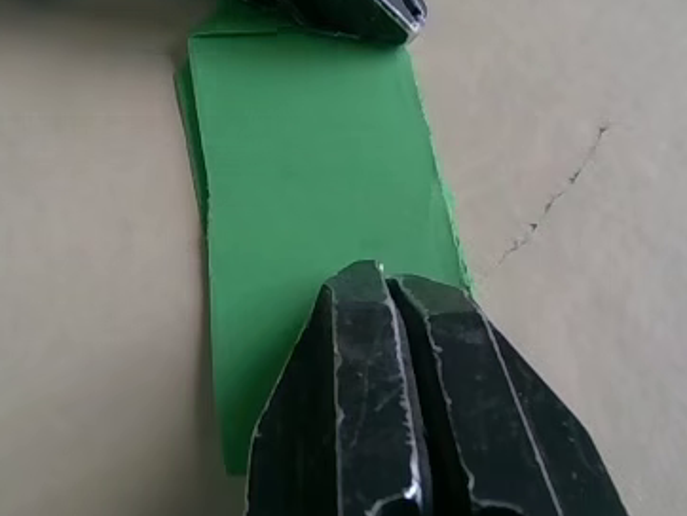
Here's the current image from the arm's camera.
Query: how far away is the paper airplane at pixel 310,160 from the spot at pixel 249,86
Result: 17 millimetres.
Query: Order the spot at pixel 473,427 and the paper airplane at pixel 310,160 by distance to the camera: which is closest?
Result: The spot at pixel 473,427.
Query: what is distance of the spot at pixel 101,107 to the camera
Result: 120 millimetres.
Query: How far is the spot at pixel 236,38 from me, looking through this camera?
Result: 125 millimetres.
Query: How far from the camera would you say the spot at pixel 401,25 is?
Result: 119 millimetres.
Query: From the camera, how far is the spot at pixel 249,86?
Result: 121 millimetres.
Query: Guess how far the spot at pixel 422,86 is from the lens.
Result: 123 millimetres.
